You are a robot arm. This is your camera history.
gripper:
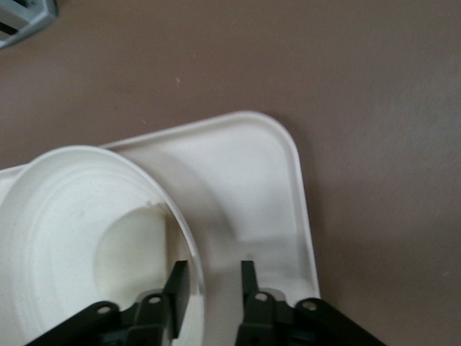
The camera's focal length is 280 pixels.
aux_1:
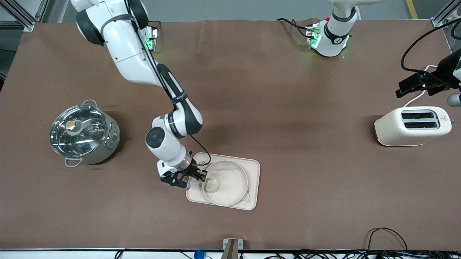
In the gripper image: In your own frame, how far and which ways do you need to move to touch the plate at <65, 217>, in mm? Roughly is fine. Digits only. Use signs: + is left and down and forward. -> [118, -20, 54]
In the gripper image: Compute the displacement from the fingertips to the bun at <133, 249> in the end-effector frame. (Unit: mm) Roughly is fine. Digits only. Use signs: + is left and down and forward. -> [58, -4, 31]
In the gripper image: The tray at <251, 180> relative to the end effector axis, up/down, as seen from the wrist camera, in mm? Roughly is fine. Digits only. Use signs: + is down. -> -53
